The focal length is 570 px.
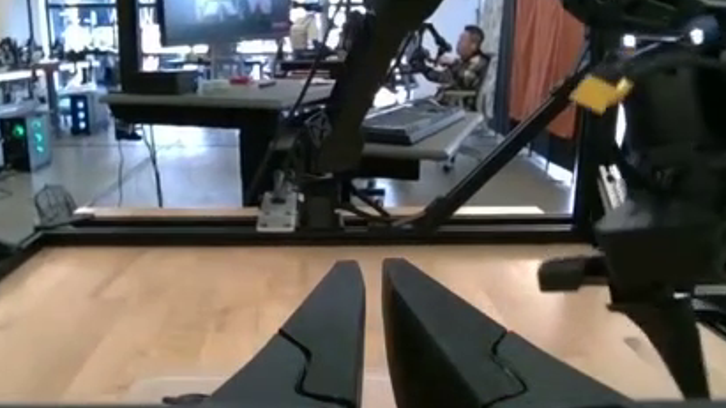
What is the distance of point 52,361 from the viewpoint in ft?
1.54

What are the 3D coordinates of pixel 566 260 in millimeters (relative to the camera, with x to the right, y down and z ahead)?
(132, 37, 389)

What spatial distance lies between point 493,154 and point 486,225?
102 mm

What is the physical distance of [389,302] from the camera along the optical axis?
0.10 metres

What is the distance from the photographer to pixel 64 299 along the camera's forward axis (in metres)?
0.58

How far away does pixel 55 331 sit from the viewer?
0.52 m

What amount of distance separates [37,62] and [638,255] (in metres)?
5.07

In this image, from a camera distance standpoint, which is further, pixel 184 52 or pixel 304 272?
pixel 184 52

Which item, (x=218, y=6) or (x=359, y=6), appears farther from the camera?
(x=218, y=6)

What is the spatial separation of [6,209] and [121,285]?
363.1 cm

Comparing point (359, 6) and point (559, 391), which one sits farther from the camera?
point (359, 6)

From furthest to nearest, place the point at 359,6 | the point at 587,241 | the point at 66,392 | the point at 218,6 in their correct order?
the point at 218,6
the point at 587,241
the point at 359,6
the point at 66,392

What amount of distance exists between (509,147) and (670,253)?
1.624 feet

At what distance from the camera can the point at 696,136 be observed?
0.32 m

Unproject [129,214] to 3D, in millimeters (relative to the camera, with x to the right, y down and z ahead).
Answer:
(-342, 16, 813)

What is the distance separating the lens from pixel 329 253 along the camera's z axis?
74.3 cm

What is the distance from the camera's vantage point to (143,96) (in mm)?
1232

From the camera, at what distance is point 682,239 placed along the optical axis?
0.955 ft

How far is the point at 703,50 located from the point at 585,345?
304 millimetres

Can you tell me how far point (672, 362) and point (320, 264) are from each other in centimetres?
42.1

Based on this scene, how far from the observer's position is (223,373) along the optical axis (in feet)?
1.54

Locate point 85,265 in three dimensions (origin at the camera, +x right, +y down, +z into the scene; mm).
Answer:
(-338, 76, 672)

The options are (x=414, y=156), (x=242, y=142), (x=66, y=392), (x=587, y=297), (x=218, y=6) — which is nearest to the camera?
(x=66, y=392)
